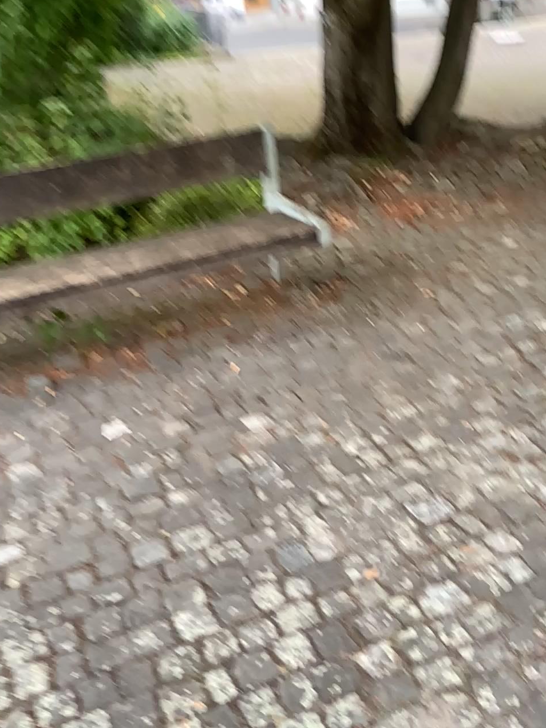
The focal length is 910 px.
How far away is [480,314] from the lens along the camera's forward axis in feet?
12.3

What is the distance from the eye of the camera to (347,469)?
8.98ft

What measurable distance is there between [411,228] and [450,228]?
0.21 metres

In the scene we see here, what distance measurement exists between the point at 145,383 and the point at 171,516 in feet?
3.00

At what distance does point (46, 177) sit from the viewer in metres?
3.81

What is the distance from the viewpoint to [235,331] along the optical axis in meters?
3.82

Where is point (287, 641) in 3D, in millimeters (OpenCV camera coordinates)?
(33, 621, 2113)

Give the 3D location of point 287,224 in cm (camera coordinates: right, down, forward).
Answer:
(6, -60, 389)

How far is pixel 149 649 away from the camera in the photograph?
6.99 ft

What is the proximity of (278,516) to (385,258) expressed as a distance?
220 cm

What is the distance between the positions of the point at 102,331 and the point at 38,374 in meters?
0.43

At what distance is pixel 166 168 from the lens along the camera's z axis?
396cm

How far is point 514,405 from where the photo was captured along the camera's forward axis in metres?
2.99

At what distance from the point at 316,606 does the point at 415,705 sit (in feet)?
1.22

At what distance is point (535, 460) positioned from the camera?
2.67m

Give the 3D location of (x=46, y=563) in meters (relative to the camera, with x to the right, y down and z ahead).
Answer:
(-0.59, 0.52, 2.46)

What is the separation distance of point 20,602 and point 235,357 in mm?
1458

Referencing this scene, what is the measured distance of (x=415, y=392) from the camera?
3151 mm
